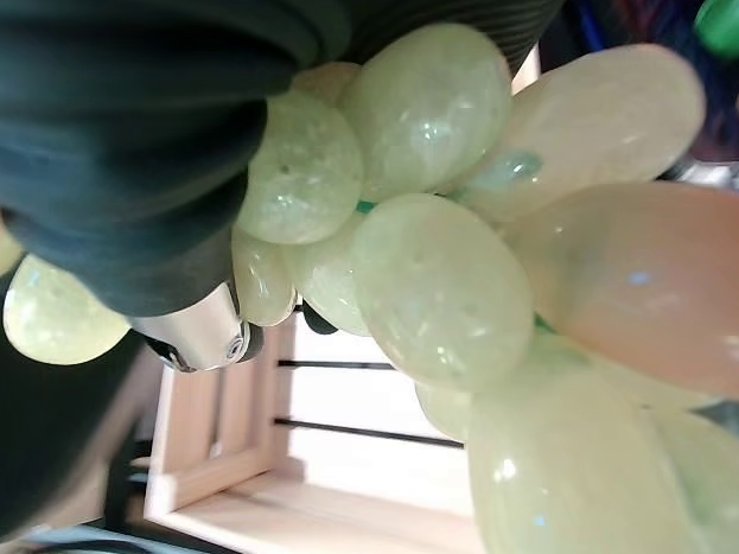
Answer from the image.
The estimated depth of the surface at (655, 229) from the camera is 2.6 inches.
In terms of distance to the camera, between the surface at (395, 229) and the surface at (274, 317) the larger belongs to the surface at (274, 317).
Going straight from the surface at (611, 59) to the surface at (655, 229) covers 1.4 inches.
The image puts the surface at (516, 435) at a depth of 2.4 inches.
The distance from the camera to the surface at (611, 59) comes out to 3.0 inches.
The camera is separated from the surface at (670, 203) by 2.7 inches.
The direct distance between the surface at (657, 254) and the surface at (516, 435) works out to 1.5 inches.
